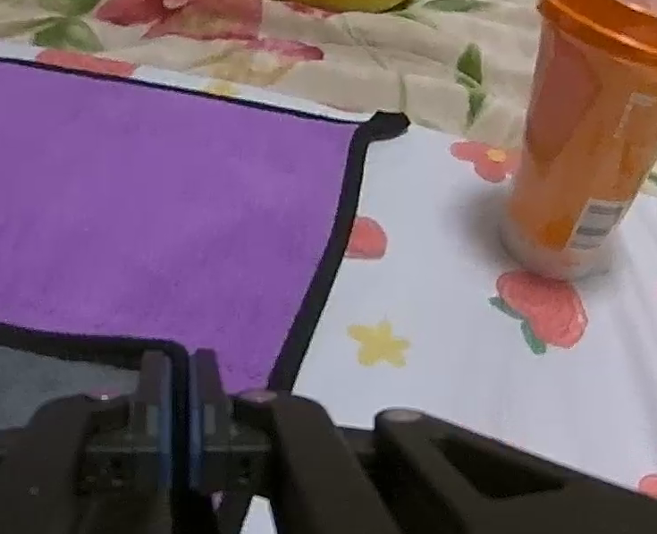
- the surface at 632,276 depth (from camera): 0.32m
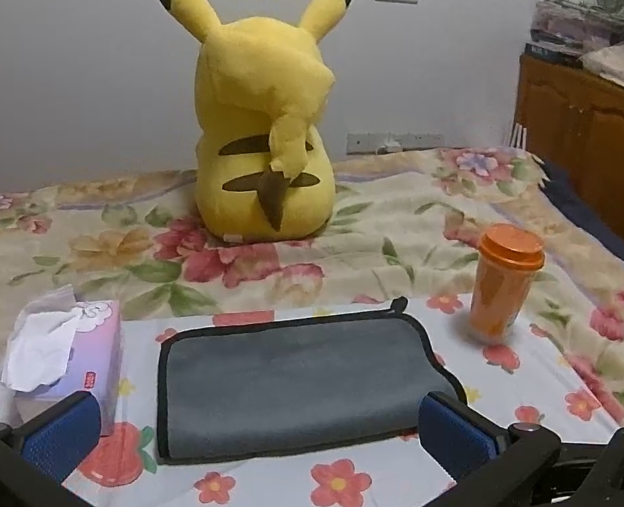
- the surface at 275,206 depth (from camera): 0.76m
